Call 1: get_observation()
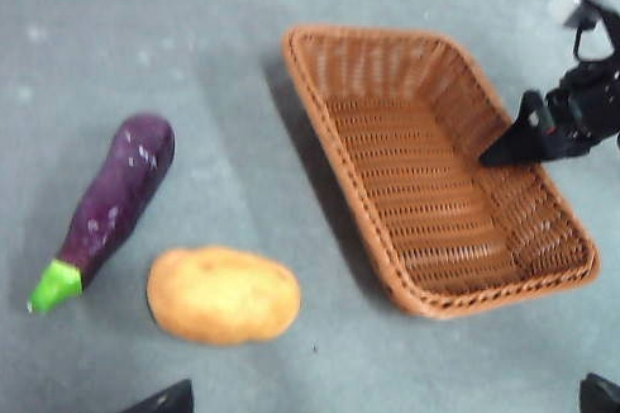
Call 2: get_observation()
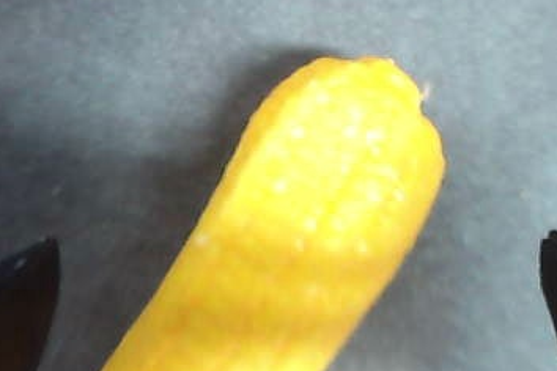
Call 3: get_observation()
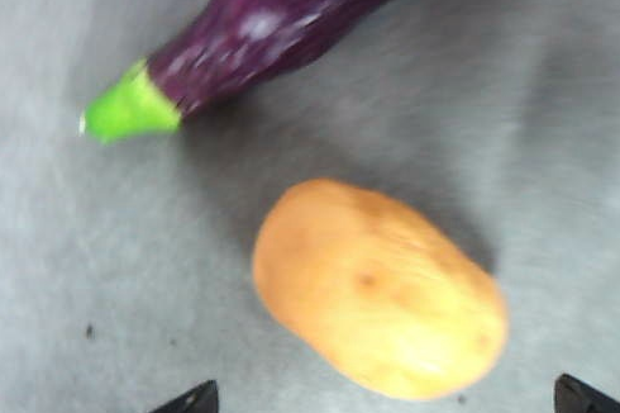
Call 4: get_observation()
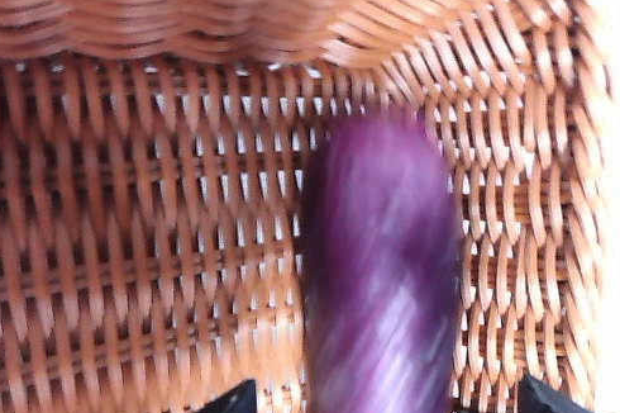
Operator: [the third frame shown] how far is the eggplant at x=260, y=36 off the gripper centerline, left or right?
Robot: 39 mm to the left
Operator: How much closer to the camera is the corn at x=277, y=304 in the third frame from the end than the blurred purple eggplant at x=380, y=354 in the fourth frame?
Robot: 28 mm
